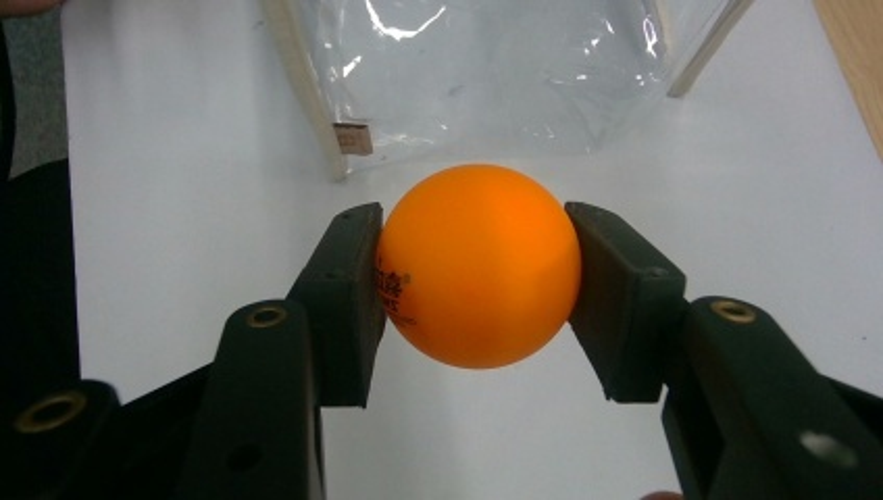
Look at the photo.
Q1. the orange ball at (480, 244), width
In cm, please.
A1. ~4.1 cm

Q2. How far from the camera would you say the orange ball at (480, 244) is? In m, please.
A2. ~0.085 m

